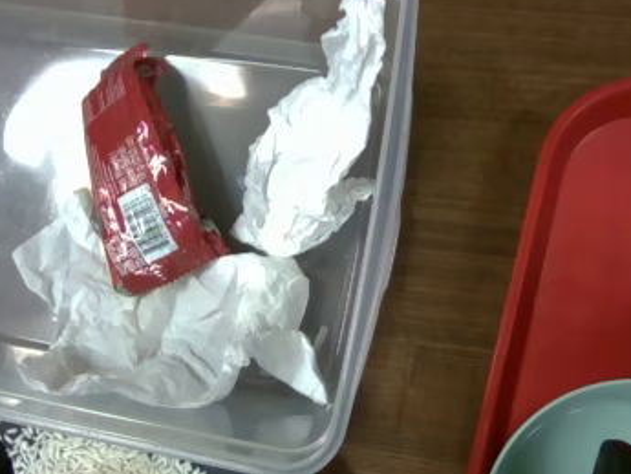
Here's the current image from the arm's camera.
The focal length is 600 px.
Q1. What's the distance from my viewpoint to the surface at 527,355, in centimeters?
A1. It's roughly 27.0 centimeters from the lens.

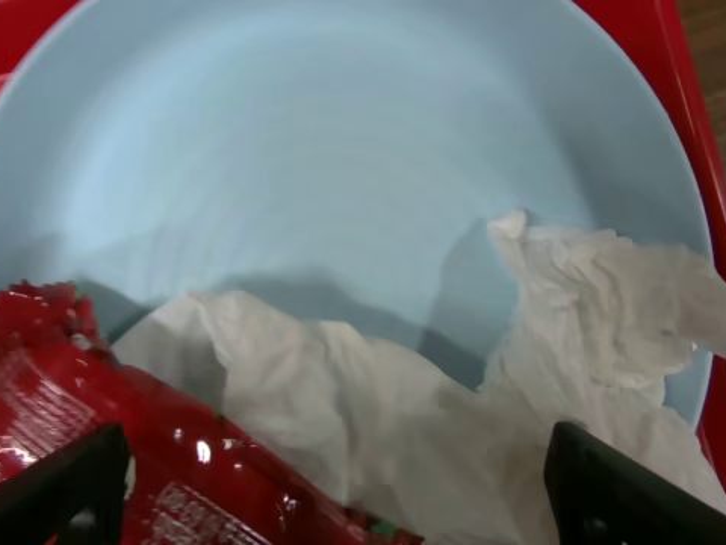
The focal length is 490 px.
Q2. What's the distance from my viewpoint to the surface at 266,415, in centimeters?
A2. It's roughly 10.7 centimeters from the lens.

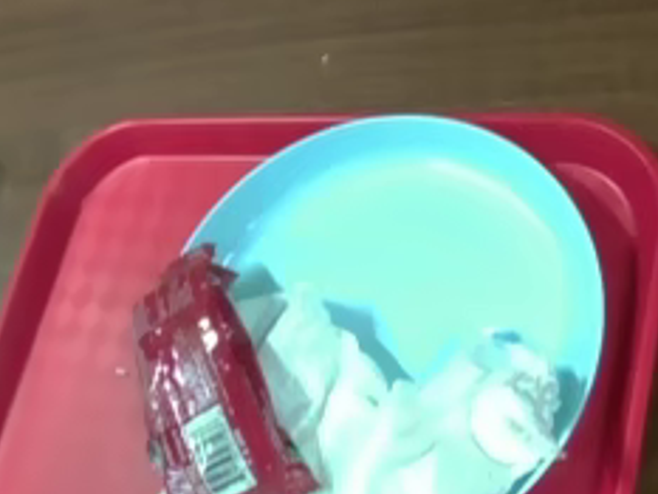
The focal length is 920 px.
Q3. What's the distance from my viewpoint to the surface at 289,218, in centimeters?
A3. It's roughly 40.5 centimeters from the lens.

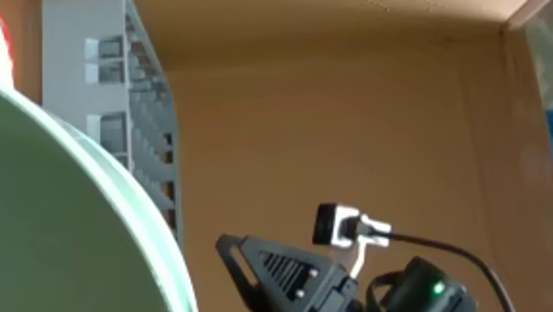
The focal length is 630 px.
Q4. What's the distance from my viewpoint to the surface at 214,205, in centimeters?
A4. It's roughly 116.5 centimeters from the lens.

